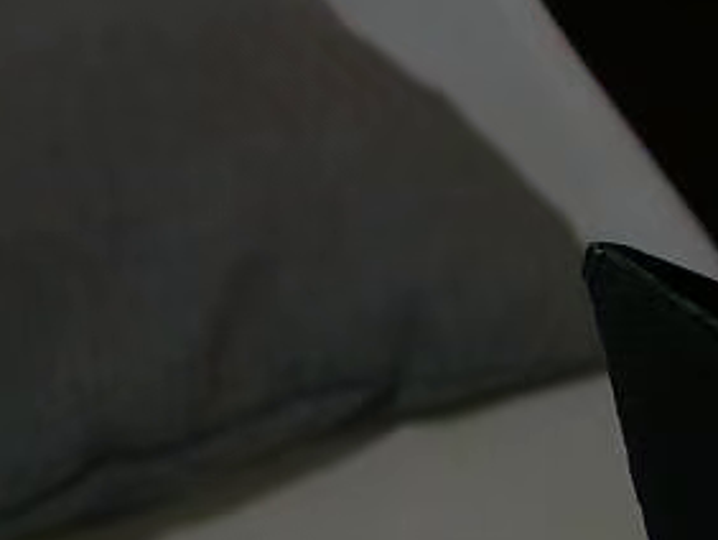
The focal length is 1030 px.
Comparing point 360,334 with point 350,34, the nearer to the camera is point 360,334.
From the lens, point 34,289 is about 11.1 inches away.
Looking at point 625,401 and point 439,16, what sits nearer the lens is point 625,401.
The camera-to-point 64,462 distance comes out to 11.0 inches.
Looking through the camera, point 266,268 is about 12.3 inches away.
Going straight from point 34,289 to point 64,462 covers 1.9 inches.
